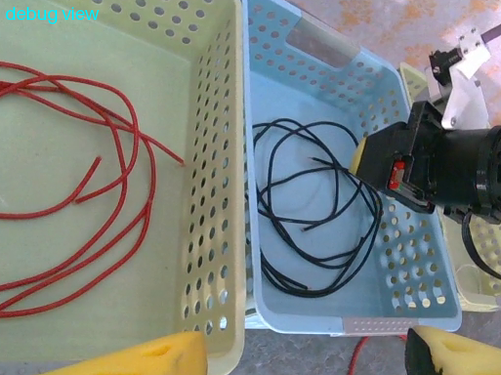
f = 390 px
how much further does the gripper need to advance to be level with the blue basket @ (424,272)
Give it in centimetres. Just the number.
23.0
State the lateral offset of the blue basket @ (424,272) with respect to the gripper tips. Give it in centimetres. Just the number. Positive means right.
+11.1
